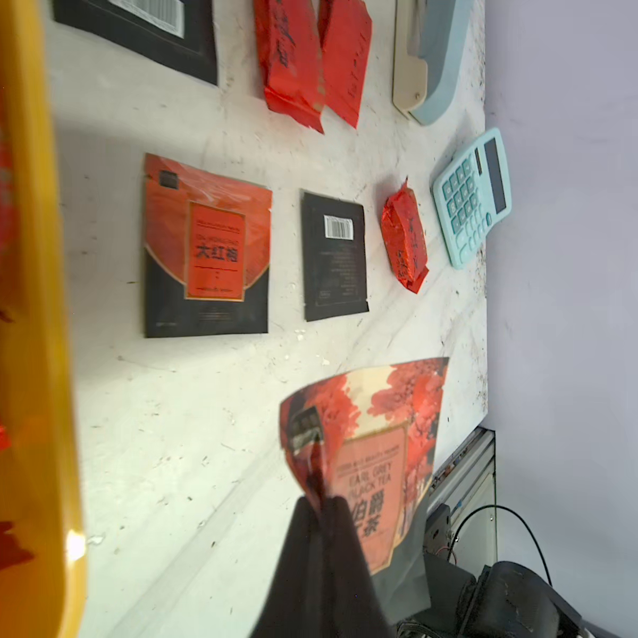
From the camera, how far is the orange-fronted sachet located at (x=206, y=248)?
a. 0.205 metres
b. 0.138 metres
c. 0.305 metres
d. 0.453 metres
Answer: a. 0.205 metres
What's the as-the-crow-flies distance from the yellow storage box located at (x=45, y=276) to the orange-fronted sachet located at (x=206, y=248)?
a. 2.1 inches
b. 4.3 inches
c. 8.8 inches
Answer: b. 4.3 inches
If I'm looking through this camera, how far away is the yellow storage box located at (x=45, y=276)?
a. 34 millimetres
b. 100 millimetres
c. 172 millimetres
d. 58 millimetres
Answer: b. 100 millimetres
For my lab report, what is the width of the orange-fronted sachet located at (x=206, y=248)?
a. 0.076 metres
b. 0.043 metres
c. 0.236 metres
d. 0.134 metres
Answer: a. 0.076 metres
